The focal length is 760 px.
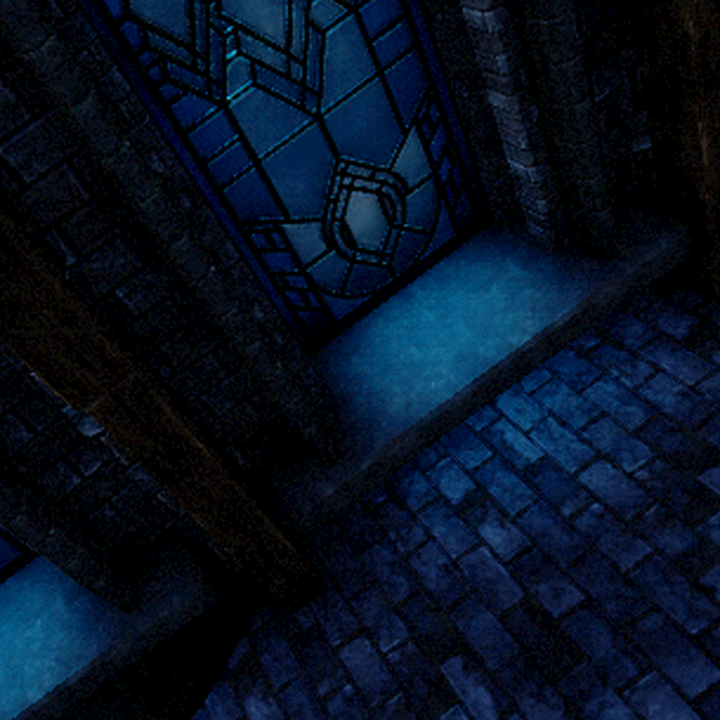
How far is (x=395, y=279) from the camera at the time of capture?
14.1 ft

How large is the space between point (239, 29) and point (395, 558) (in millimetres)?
2677

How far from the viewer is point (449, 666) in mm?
3555

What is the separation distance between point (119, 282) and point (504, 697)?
2.46 meters

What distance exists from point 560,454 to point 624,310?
1027 millimetres

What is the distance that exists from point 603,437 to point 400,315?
48.4 inches

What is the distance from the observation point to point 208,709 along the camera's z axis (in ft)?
12.5

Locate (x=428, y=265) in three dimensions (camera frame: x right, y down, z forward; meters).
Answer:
(0.35, -0.52, 4.36)

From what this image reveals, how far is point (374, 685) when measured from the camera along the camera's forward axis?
361cm

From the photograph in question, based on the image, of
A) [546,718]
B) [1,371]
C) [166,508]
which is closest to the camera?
[1,371]

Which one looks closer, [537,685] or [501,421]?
[537,685]

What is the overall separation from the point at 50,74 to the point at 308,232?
1.72 m

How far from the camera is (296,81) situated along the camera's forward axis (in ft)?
11.3

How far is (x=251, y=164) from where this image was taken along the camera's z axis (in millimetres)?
3518

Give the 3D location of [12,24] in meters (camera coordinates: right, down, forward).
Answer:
(-1.04, -1.00, 2.18)

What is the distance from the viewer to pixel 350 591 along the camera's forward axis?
4.00 m

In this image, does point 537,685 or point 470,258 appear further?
point 470,258

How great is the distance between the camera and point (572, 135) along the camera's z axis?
139 inches

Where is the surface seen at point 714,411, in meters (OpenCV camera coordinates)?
(1.70, 0.27, 3.97)

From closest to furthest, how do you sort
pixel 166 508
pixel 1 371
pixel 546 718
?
pixel 1 371
pixel 546 718
pixel 166 508

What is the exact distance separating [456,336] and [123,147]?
208 cm

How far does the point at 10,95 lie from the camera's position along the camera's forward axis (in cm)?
251
